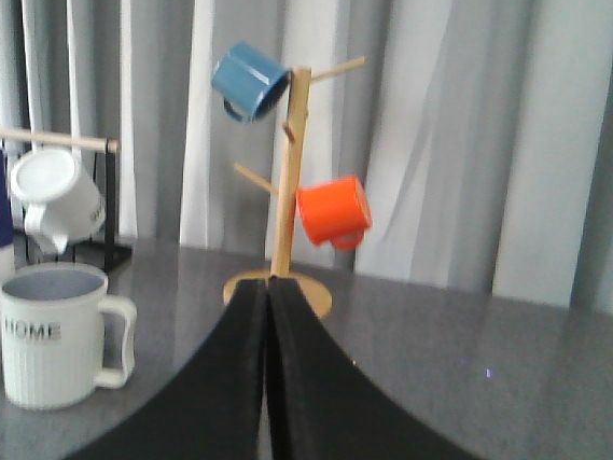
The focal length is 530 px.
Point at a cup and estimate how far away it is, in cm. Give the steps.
Pixel: (54, 304)
Edge pixels: (64, 263), (73, 403)
Span in pixels = √((73 - 64)² + (403 - 263)²) = 140 px
True span ≈ 11.7 cm
Distance from the camera = focal length × true span / span in pixels = 530 × 11.7 / 140 = 44.3 cm
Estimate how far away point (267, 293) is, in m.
0.103
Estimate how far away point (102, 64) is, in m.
0.808
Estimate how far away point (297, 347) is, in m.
0.084
